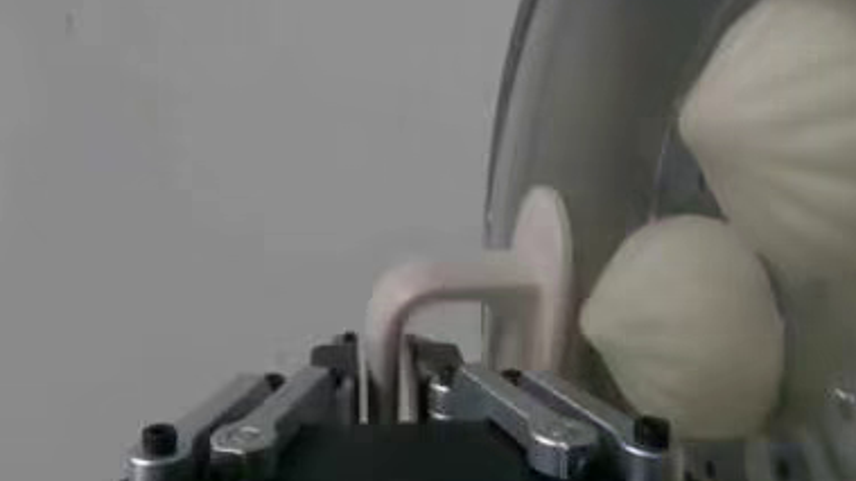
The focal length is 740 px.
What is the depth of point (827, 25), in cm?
16.0
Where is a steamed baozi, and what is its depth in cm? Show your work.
Location: (680, 324)
Endpoints: (617, 384), (769, 283)
Apparent size = √((769 − 617)² + (384 − 283)²) = 182 px
Physical size ≈ 6.1 cm
Depth = focal length × physical size / apparent size = 740 × 6.1 / 182 = 24.8 cm
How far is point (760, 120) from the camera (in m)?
0.168
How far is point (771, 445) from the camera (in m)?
0.237
